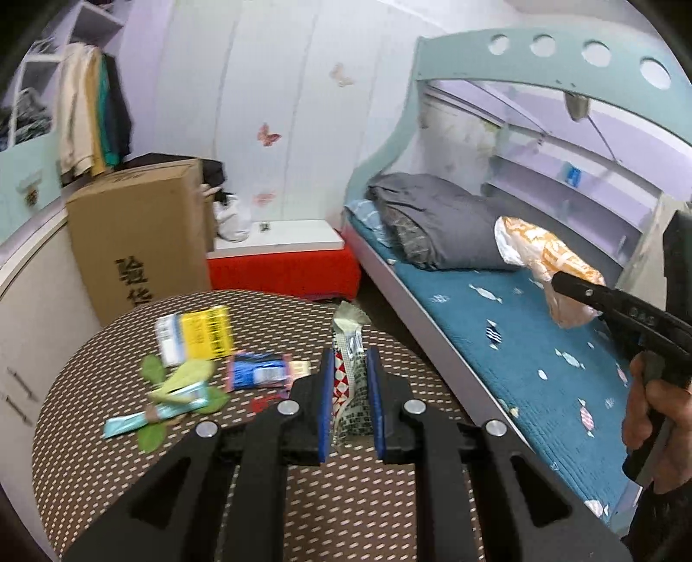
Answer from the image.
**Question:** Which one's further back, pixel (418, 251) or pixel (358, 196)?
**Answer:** pixel (358, 196)

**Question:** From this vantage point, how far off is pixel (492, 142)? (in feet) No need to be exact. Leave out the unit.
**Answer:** 5

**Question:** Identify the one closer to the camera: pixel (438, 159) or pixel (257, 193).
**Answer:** pixel (257, 193)

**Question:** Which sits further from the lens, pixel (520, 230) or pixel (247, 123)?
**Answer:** pixel (247, 123)

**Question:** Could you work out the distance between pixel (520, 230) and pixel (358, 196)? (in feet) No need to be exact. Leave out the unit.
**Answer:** 5

